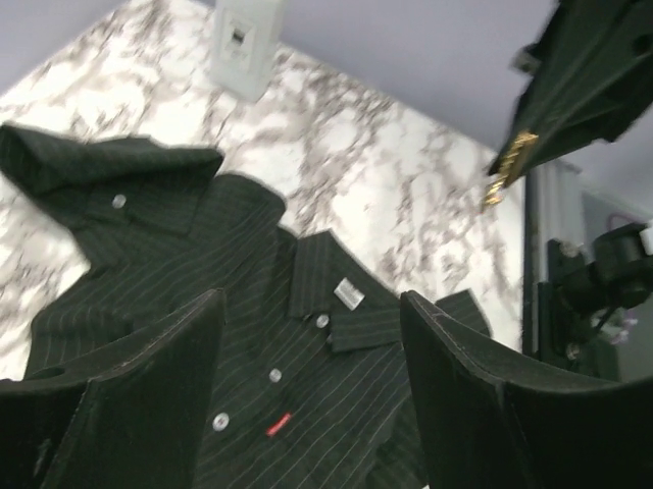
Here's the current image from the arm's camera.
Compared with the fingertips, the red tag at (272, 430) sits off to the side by 39mm left.
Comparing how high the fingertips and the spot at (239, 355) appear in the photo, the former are higher.
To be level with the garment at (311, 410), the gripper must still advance 34mm.
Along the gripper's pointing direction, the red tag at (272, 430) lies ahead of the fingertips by 13mm.
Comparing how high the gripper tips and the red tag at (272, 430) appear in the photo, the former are higher.
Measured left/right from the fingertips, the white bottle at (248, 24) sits 91mm left.
